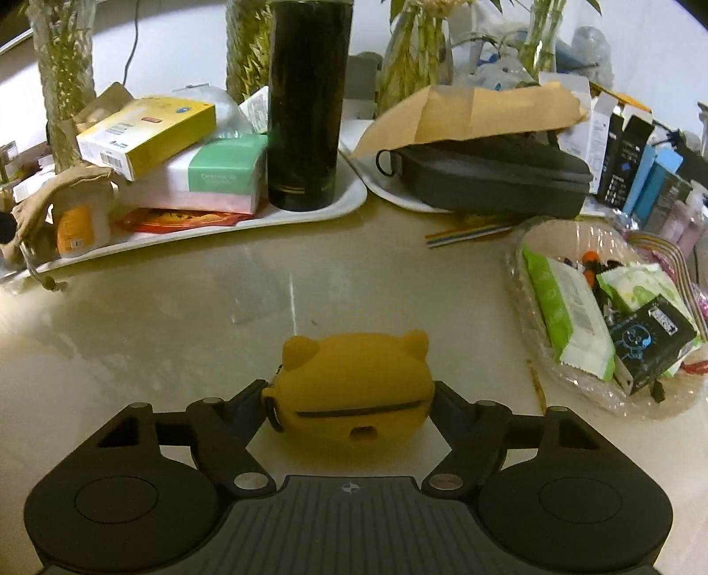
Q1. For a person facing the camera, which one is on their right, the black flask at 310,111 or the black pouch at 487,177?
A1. the black flask

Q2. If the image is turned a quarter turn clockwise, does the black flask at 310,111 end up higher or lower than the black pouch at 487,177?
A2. higher

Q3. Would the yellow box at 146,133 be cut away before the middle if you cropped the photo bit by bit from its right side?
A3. no

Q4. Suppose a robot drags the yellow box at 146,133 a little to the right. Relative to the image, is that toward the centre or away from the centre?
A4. toward the centre

